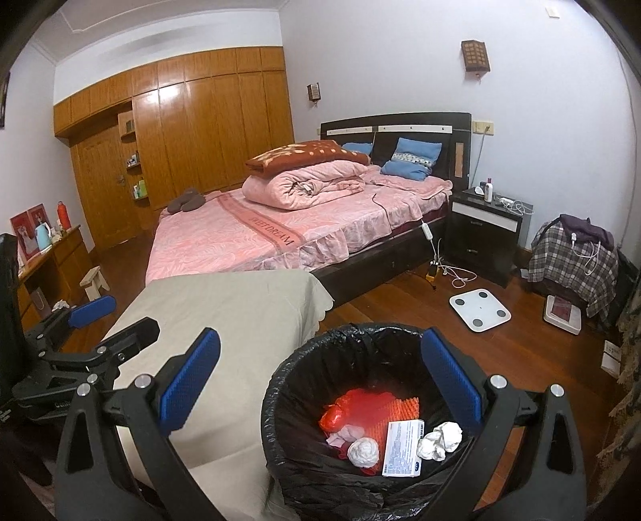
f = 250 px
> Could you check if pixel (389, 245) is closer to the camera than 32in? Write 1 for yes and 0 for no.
0
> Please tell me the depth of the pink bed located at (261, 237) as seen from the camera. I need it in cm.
I'd estimate 109.2cm.
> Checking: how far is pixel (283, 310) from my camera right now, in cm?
It's about 53.9cm away.
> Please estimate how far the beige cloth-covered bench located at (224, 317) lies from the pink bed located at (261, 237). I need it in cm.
roughly 61.3cm
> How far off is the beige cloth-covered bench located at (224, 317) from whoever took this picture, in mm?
Depth: 532mm.
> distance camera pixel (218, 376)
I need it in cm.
Roughly 38.2cm.
